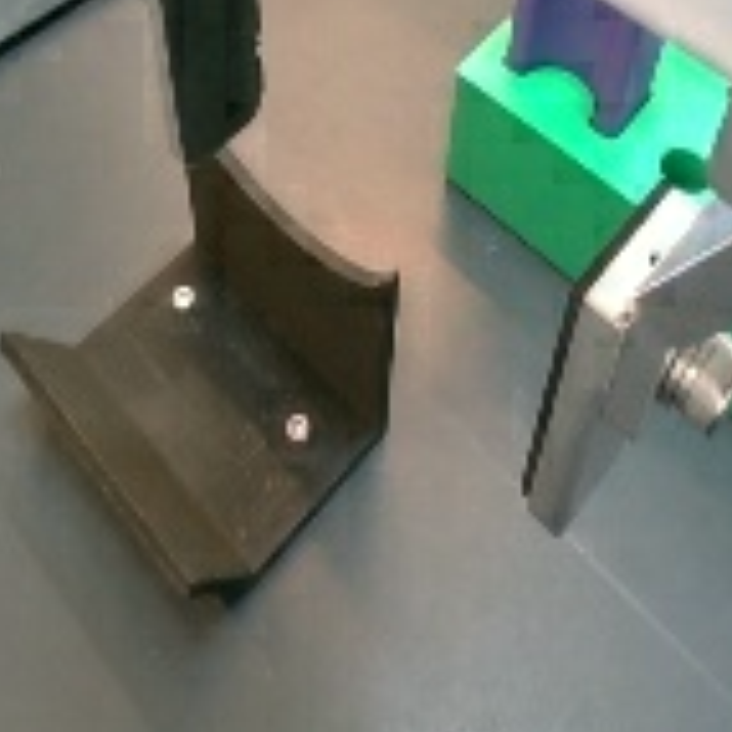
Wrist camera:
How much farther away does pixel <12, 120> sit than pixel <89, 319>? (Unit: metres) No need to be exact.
0.06
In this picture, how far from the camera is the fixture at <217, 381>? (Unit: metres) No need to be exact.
0.35
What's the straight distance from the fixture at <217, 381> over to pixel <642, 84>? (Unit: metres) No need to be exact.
0.21
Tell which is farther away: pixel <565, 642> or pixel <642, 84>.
pixel <642, 84>
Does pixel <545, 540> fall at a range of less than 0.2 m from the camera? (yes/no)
No
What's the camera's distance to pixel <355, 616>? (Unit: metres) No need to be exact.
0.31
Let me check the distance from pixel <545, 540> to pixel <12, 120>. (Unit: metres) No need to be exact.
0.33
